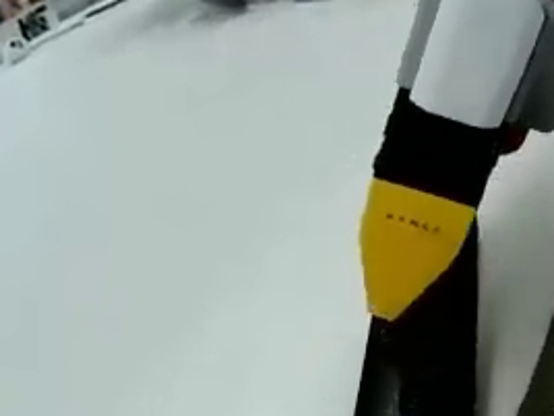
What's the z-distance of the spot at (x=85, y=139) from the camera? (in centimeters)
34.8cm.
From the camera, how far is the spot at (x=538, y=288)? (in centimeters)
15.3cm.
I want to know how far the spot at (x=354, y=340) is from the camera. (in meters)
0.157m.
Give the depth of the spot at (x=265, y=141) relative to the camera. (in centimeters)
27.4cm.
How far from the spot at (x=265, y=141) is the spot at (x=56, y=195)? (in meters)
0.159m.
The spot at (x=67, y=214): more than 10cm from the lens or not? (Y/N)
Y.
